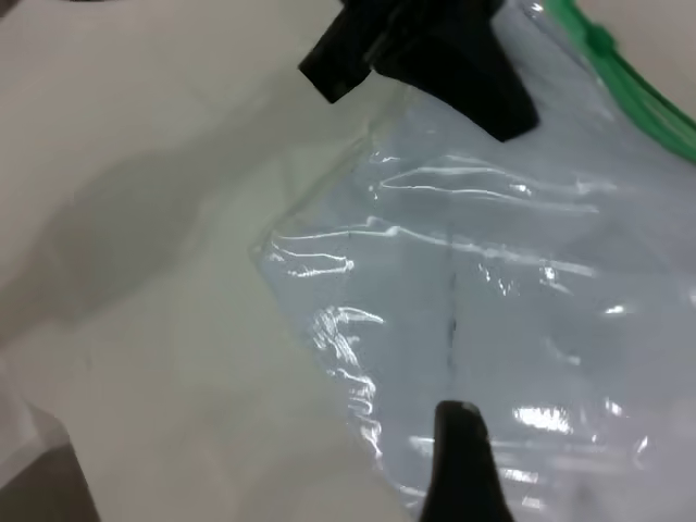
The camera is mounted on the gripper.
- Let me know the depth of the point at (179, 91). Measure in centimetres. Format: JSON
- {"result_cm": 52.5}
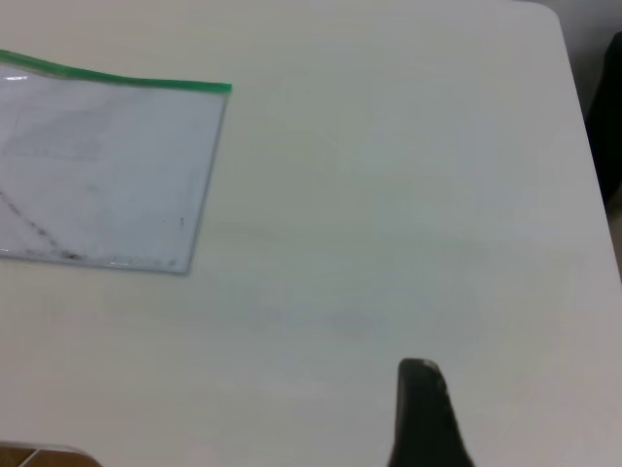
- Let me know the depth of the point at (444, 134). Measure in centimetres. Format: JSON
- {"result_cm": 61.5}
